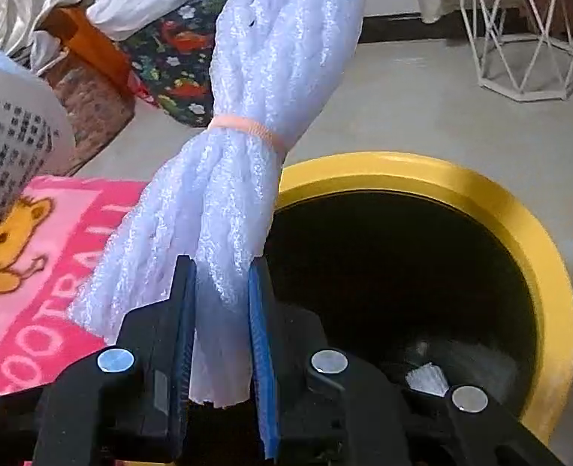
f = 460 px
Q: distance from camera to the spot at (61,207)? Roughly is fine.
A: 43 centimeters
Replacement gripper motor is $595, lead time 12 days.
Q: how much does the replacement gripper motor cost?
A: $595
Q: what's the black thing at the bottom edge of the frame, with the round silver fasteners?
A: The robot's gripper
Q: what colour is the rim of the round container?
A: Yellow
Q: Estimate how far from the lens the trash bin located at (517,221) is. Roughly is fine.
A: 25 centimeters
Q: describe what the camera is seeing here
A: A black gripper holds a fluffy pale cloth, cinched by a band, above a round dark container with a yellow rim, with patterned fabrics off to the left.
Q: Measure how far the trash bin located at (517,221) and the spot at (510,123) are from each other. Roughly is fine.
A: 91 centimeters
